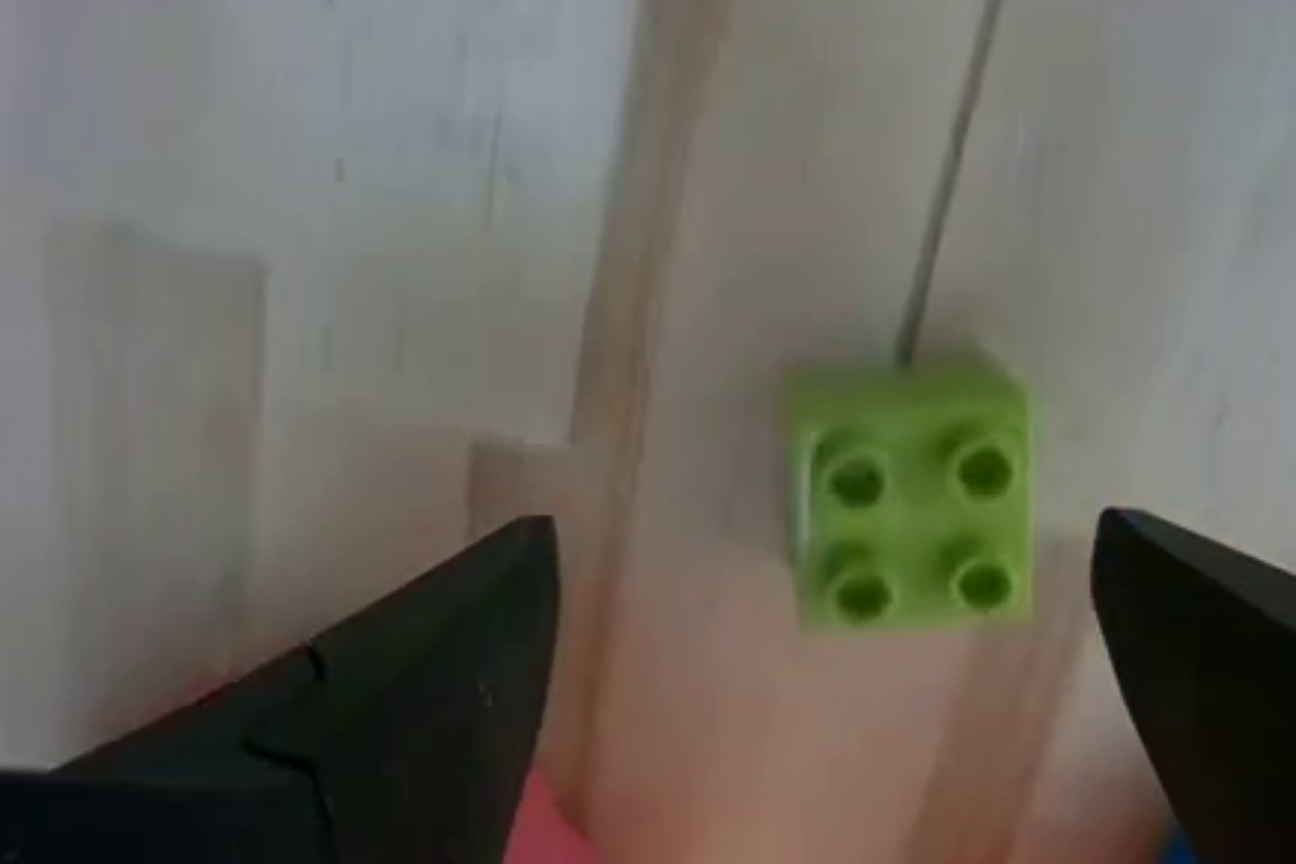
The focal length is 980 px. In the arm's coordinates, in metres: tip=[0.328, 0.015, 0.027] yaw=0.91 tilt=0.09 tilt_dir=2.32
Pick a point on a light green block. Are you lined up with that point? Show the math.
Light green block: at (913, 493)
Spot straight below the gripper: (836, 510)
Gap right in the picture ≈ 0.010 m
Gap up in the picture ≈ 0.002 m
Picture right, in the arm's axes = (cos(yaw), sin(yaw)) = (cos(0.91), sin(0.91)) = (0.614, 0.790)
Picture up, in the arm's axes = (-sin(yaw), cos(yaw)) = (-0.790, 0.614)
Move = gap right · picture right + gap up · picture up = 0.010 · (0.614, 0.790) + 0.002 · (-0.790, 0.614) = (0.005, 0.009) m
New position = tip + move = (0.328, 0.015) + (0.005, 0.009) = (0.333, 0.024) m
Distance to move = √(0.005² + 0.009²) = 0.010 m
Lined up (within 0.02 m)? 0.010 < 0.02, so yes
